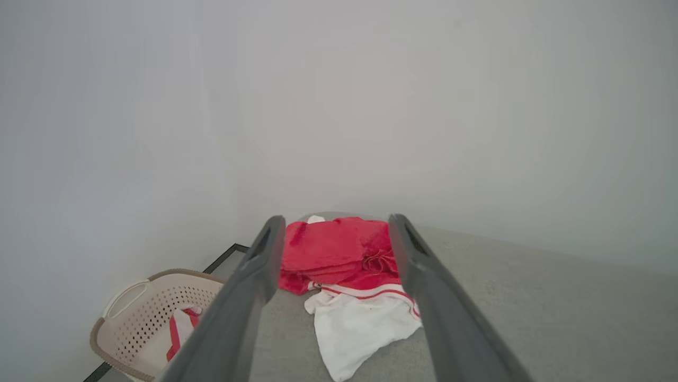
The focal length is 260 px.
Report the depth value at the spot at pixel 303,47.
56.6 centimetres
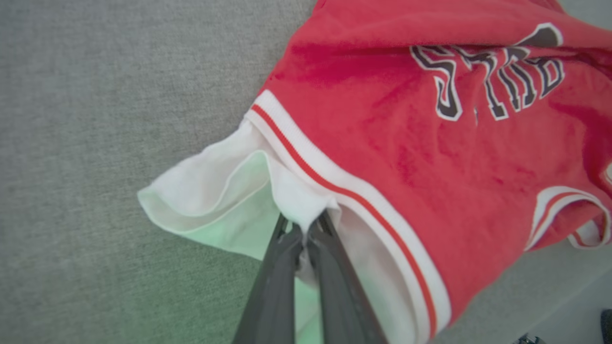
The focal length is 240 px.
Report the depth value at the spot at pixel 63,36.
10.2 centimetres
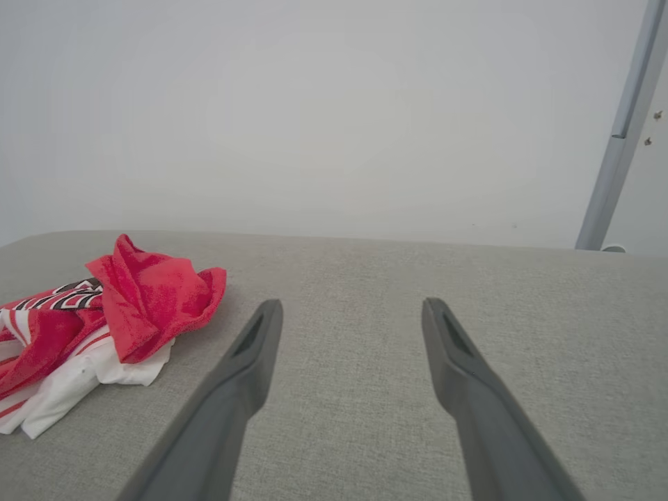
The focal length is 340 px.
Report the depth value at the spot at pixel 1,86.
66.1 centimetres
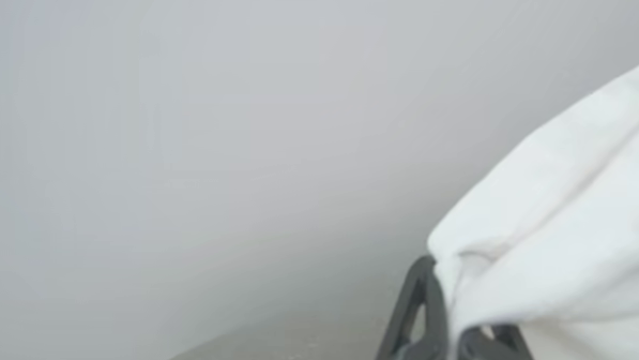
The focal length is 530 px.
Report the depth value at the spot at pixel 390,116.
47.2 centimetres
